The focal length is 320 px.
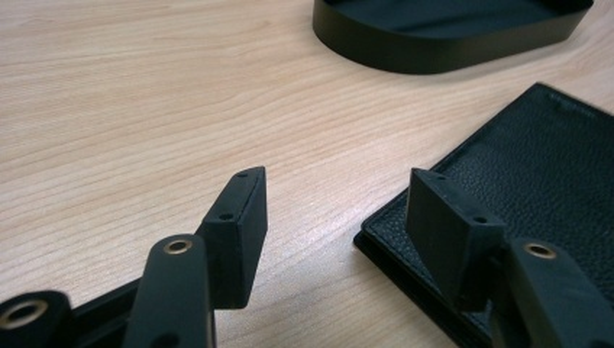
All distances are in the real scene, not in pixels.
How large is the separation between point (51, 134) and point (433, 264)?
0.200 metres

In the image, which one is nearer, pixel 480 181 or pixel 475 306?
pixel 475 306

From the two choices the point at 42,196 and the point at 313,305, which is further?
the point at 42,196

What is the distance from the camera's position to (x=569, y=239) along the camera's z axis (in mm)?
140

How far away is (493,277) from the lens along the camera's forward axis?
0.069m

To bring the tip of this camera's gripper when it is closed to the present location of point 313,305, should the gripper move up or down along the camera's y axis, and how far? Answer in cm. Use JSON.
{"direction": "down", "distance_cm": 4.4}

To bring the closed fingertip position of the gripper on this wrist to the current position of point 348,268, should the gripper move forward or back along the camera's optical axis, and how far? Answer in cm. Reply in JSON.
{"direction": "forward", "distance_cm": 2.2}

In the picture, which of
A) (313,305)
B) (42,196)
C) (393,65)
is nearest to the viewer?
(313,305)

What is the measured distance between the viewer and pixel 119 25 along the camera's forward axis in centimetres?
25.5

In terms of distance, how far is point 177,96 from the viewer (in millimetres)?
201

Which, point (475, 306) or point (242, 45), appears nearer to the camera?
point (475, 306)

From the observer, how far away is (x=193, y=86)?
210 mm

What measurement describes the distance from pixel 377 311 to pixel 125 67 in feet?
0.725

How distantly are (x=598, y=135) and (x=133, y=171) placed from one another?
0.279 m

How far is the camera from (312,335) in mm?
117

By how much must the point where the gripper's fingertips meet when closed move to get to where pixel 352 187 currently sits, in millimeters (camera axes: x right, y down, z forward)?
(14, 0, 51)

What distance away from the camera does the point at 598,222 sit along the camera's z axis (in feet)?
0.507

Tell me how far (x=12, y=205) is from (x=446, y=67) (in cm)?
28.1

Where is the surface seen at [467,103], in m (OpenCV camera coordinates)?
(0.114, -0.051, 0.224)

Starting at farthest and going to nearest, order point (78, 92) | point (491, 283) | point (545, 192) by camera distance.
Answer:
point (78, 92) > point (545, 192) > point (491, 283)

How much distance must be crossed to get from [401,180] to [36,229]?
0.173 m

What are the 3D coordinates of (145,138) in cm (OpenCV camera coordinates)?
(-9.0, -2.0, 17.5)

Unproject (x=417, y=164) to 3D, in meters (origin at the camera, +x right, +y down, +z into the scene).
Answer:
(0.063, -0.006, 0.180)

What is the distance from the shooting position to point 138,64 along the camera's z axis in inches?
8.70

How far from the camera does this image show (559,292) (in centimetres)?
5.3

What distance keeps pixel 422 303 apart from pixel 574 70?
0.274 m

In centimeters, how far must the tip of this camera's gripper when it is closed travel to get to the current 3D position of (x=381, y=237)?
3.9
